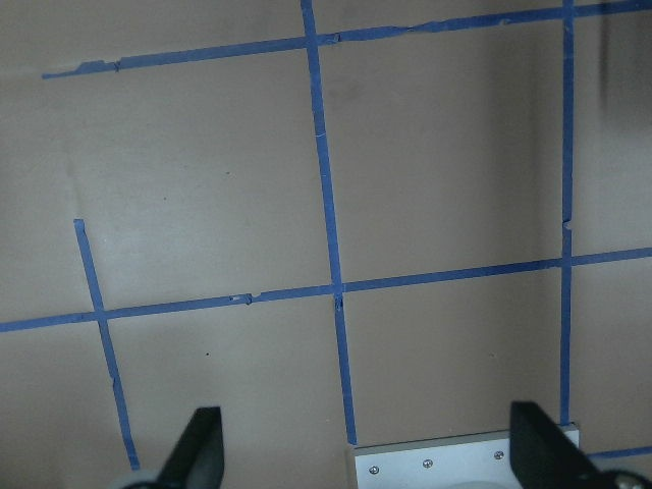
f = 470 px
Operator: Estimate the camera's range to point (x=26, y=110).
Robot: Estimated at 440mm.
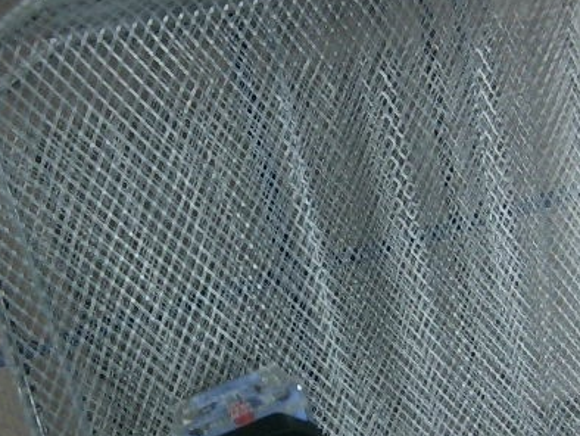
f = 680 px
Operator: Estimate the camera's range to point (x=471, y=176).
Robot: Estimated at 330mm.
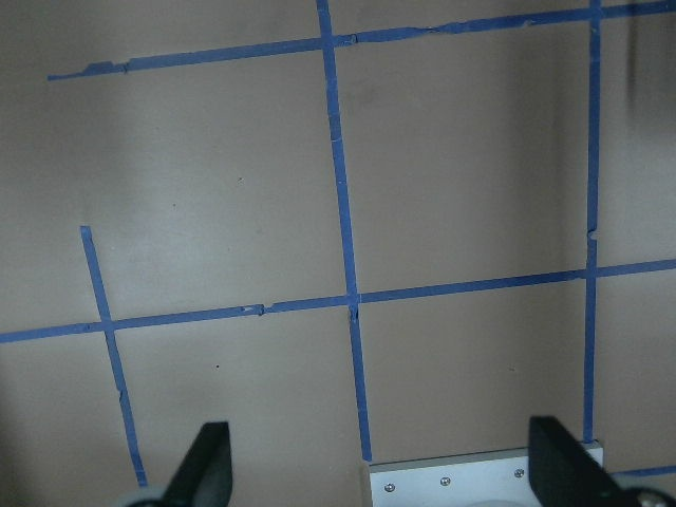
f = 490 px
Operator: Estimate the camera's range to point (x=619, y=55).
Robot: Estimated at 438mm.
